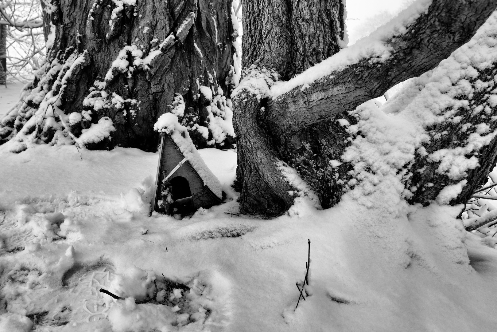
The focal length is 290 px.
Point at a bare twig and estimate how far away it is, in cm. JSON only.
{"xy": [306, 275], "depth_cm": 72.4}
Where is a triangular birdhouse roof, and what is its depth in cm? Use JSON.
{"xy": [188, 150], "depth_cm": 111.2}
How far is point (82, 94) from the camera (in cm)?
153.8
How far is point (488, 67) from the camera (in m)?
0.76
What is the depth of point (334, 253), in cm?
80.2
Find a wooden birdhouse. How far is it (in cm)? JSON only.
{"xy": [181, 172], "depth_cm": 111.3}
